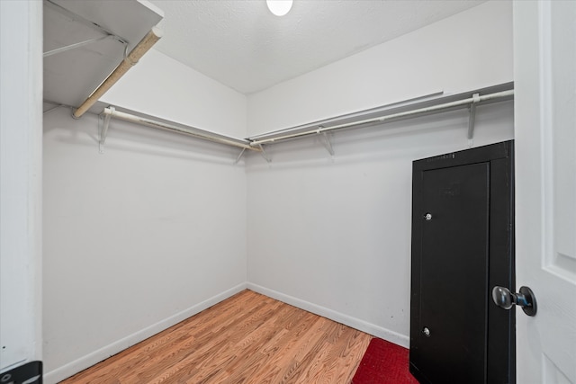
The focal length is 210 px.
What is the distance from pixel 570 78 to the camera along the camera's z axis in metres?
0.45

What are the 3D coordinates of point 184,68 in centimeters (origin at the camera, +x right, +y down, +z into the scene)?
(-104, -123, 212)

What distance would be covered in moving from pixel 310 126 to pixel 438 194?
1126 mm

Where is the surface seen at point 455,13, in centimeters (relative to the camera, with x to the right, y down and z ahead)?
(122, -130, 155)

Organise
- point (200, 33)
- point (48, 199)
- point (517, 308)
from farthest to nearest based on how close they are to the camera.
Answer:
point (200, 33) → point (48, 199) → point (517, 308)

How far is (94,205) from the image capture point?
1.60 m

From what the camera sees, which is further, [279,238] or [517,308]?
[279,238]

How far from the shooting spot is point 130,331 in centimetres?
175

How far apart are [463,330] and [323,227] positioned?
4.08ft

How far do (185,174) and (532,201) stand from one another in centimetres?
232

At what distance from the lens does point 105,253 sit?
165 cm

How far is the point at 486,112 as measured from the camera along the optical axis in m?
1.45

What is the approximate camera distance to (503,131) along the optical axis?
140 centimetres

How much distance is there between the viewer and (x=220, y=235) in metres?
2.48

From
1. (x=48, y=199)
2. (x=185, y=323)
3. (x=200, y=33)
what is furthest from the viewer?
(x=185, y=323)

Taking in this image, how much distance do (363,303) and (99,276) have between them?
2172 mm

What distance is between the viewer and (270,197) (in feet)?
8.41

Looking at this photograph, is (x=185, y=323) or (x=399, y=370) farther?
(x=185, y=323)

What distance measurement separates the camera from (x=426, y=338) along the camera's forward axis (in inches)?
53.2

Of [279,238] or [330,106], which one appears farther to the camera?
[279,238]

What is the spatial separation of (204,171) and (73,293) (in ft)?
4.56

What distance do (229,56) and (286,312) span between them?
8.56 ft

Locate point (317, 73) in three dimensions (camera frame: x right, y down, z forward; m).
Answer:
(0.30, -1.22, 2.19)
